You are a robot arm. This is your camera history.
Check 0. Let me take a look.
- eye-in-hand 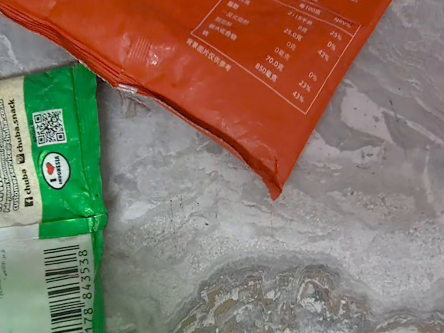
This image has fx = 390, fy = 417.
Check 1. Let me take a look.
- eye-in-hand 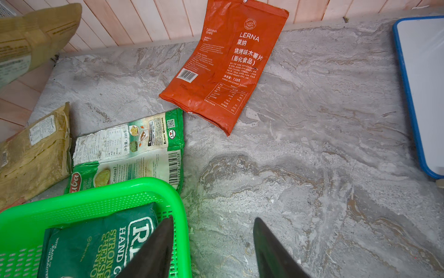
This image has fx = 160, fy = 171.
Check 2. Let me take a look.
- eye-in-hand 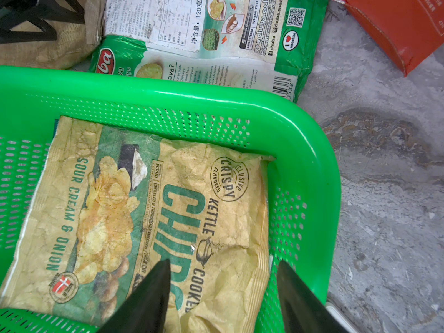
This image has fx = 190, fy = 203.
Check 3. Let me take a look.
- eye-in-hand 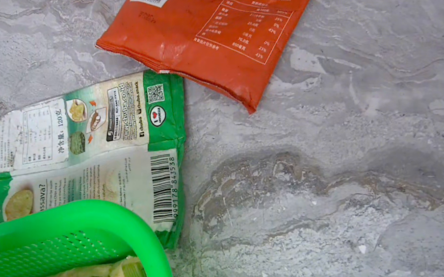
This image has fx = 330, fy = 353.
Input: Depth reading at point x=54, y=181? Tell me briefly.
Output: Estimated at 34.1 cm.
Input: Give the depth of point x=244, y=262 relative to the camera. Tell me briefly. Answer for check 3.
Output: Depth: 28.4 cm.
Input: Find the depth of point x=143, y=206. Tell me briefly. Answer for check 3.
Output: 30.4 cm, roughly.
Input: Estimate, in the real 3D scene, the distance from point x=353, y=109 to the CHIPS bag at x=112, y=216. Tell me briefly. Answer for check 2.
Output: 29.7 cm
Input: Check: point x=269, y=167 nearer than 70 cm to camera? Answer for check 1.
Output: Yes.
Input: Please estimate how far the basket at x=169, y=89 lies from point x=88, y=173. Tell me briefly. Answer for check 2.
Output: Approximately 15.5 cm.
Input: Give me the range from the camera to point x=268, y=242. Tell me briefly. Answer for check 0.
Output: Maybe 22.0 cm.
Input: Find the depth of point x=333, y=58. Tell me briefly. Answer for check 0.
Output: 22.1 cm from the camera.
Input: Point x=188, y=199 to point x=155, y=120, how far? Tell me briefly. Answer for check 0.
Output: It's about 5.1 cm.
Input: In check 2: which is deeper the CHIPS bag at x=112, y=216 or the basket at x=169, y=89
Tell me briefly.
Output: The CHIPS bag is farther.
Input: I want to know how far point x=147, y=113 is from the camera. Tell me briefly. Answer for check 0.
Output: 24.6 cm from the camera.
